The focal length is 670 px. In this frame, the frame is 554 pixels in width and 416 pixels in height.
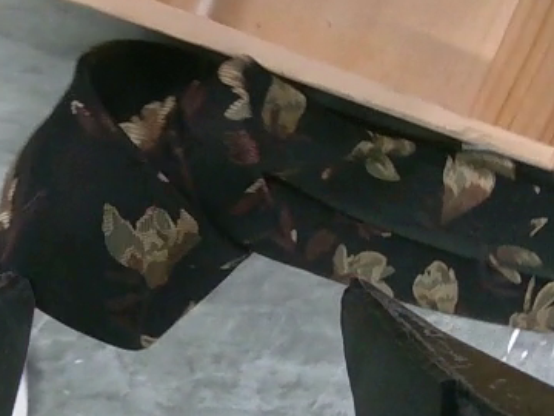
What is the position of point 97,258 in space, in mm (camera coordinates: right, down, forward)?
(-44, 12, 159)

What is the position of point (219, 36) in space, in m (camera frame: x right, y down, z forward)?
(-0.014, -0.040, 0.156)

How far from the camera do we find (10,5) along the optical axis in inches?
7.24

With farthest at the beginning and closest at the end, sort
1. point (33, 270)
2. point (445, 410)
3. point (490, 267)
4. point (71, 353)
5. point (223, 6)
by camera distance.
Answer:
point (490, 267) → point (71, 353) → point (223, 6) → point (33, 270) → point (445, 410)

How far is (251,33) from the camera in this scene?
0.667ft

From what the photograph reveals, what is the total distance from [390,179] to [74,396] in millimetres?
132

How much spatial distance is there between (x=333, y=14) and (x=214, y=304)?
10.4 centimetres

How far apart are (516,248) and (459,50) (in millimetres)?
74

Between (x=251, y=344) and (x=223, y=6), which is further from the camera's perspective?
(x=251, y=344)

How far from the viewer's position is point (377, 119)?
218 millimetres

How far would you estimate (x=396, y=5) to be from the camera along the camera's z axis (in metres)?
0.21

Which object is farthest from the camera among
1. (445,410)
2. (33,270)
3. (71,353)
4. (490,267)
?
(490,267)

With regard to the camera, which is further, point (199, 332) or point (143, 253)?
point (199, 332)

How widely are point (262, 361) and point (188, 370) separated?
0.090 feet

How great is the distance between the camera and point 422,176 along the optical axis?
0.22m

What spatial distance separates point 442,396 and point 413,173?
142mm

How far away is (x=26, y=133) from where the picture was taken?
0.644 feet

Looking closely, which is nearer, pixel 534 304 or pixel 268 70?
pixel 268 70

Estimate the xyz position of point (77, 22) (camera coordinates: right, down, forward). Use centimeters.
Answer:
(-5.9, -5.5, 19.1)

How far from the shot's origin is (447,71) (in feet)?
0.74

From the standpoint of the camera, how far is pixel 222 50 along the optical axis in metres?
0.16

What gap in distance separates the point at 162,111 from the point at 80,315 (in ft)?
0.18

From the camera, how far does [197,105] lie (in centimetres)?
16.3
